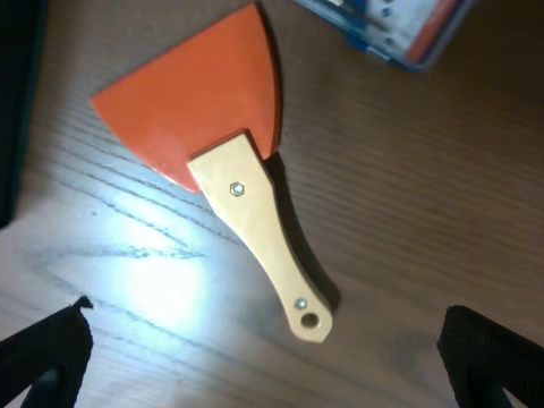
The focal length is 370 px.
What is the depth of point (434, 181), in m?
0.202
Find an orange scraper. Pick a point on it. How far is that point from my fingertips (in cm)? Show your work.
Where the fingertips would meet: at (261, 337), depth ≈ 9.5 cm
Orange scraper: at (190, 111), depth ≈ 18.7 cm
Forward = object depth - fingertip depth = 18.7 - 9.5 = 9.2 cm
Right of the fingertips ≈ -3.6 cm
Down from the fingertips ≈ -8.1 cm
Distance = √(forward² + right² + down²) = √(9.2² + (-3.6)² + (-8.1)²) = 12.8 cm
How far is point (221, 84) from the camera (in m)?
0.183
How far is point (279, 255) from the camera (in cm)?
20.2
